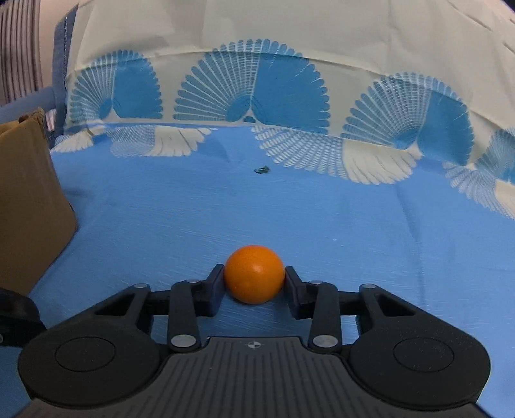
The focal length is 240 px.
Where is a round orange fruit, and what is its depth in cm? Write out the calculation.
Location: (254, 270)
Edges: (224, 274), (284, 274)
Span in pixels = 284 - 224 = 60 px
Real span ≈ 3.3 cm
Depth = focal length * real span / span in pixels = 240 * 3.3 / 60 = 13.2 cm
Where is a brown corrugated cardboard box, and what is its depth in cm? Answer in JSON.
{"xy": [49, 213], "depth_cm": 16.2}
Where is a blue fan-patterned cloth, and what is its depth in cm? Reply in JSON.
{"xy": [390, 201], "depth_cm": 23.6}
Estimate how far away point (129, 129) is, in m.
0.40
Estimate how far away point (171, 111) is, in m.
0.40
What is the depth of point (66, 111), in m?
0.41
